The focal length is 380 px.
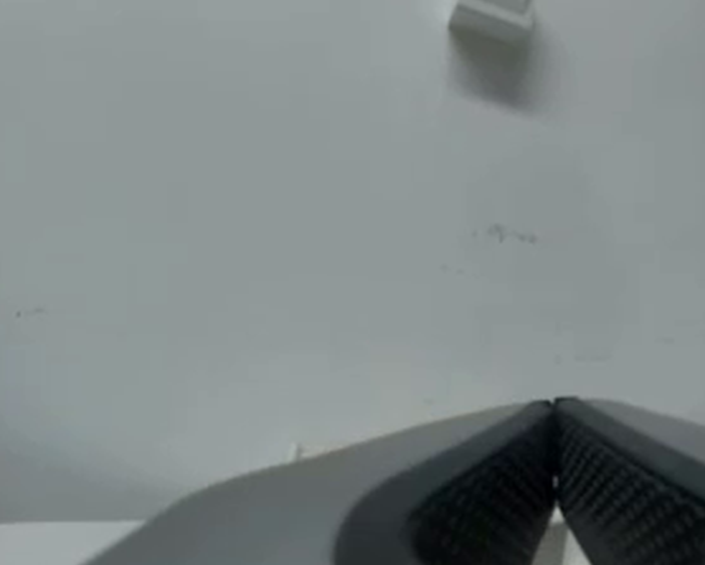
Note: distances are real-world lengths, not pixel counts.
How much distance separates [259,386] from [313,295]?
0.10 meters

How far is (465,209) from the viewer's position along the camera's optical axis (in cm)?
38.5

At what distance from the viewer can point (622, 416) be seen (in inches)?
3.22

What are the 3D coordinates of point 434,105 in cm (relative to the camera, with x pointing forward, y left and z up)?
(37.1, -7.5, 18.4)

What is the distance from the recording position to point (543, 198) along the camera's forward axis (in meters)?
0.38

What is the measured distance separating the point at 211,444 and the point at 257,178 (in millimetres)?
264

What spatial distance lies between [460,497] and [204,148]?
0.38m

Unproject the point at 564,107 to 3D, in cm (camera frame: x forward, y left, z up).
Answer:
(36.9, -23.4, 20.8)

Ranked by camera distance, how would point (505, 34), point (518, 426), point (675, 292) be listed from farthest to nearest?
point (675, 292), point (505, 34), point (518, 426)

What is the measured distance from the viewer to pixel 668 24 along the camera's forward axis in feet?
1.13

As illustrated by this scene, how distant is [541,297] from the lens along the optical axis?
39.8cm

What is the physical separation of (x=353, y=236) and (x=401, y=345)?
0.393 feet

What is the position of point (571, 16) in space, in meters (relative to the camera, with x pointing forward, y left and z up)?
(0.352, -0.245, 0.339)

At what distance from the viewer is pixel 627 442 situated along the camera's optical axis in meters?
0.07

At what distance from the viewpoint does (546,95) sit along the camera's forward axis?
0.37m

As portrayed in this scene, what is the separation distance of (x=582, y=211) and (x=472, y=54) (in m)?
0.23

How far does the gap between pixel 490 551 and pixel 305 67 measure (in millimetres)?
405

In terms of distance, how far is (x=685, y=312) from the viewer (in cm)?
40.5

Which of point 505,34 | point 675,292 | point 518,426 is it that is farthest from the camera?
point 675,292

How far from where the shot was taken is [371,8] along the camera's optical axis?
14.08 inches

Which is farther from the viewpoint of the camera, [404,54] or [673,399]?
[673,399]

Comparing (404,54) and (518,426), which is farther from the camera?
(404,54)

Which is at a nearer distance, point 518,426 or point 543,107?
point 518,426
